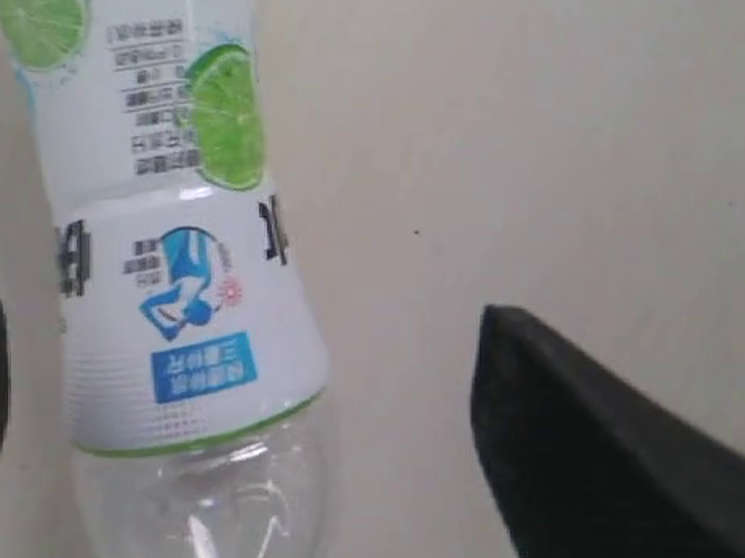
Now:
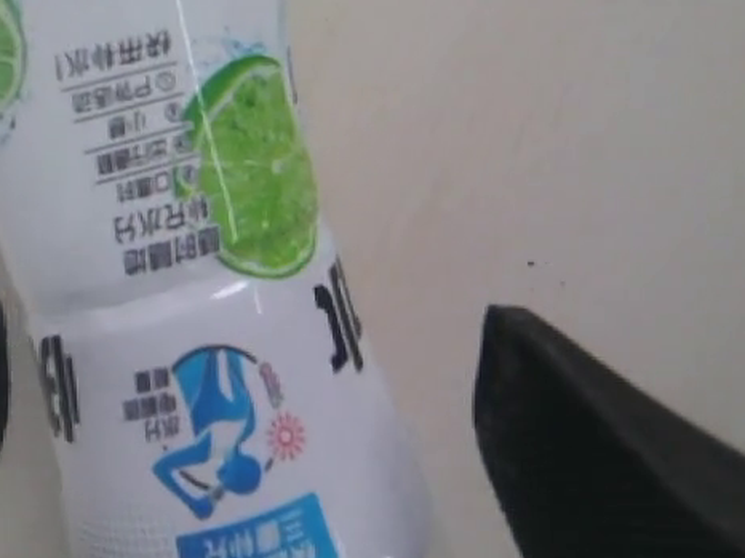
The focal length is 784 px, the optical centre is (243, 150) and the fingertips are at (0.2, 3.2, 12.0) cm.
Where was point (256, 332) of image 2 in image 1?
[217, 222]
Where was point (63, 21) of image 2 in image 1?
[116, 6]
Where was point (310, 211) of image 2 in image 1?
[260, 156]
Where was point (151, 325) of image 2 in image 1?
[149, 210]
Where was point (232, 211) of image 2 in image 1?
[210, 141]
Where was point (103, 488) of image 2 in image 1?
[102, 322]
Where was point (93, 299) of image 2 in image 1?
[110, 193]
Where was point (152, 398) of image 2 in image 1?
[144, 259]
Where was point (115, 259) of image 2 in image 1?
[130, 164]
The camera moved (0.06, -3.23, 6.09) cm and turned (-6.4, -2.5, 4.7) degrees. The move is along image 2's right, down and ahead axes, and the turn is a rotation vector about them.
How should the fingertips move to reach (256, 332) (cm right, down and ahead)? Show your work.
Match in image 1: (217, 222)
Lens distortion: small
Without the rotation = (217, 222) rotated by (6.4, 2.5, -4.7) degrees = (254, 135)
Parallax in y = 135 - 332 = -197 px
Pixels from centre = 135 - 150 = -15 px
Depth = (focal length * move down - pixels from centre * move ahead) / parallax = (784 * (-3.23) - (-15) * 6.09) / (-197) = (-2532.32 - (-91.35)) / (-197) = -2440.97 / (-197) = 12.4 cm
Right of the camera = (x - centre x) * depth / focal length = (256 - 243) * 12.4 / 784 = 0.2 cm
Down from the camera = (y - centre y) * depth / focal length = (332 - 150) * 12.4 / 784 = 2.9 cm
From the fingertips = (right, down, depth) - fingertips = (0.2, 2.9, 12.4) - (0.2, 3.2, 12.0) = (0.0, -0.3, 0.4) cm
Between the fingers? maybe
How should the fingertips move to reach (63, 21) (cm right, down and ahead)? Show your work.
Match in image 1: (116, 6)
Lens distortion: small
Without the rotation = (116, 6) rotated by (6.4, 2.5, -4.7) degrees = (133, -76)
Parallax in y = -76 - 21 = -97 px
Pixels from centre = -76 - 150 = -226 px
Depth = (focal length * move down - pixels from centre * move ahead) / parallax = (784 * (-3.23) - (-226) * 6.09) / (-97) = (-2532.32 - (-1376.34)) / (-97) = -1155.98 / (-97) = 11.9 cm
Right of the camera = (x - centre x) * depth / focal length = (63 - 243) * 11.9 / 784 = -2.7 cm
Down from the camera = (y - centre y) * depth / focal length = (21 - 150) * 11.9 / 784 = -2.0 cm
From the fingertips = (right, down, depth) - fingertips = (-2.7, -2.0, 11.9) - (0.2, 3.2, 12.0) = (-2.9, -5.2, -0.1) cm
Between the fingers? no
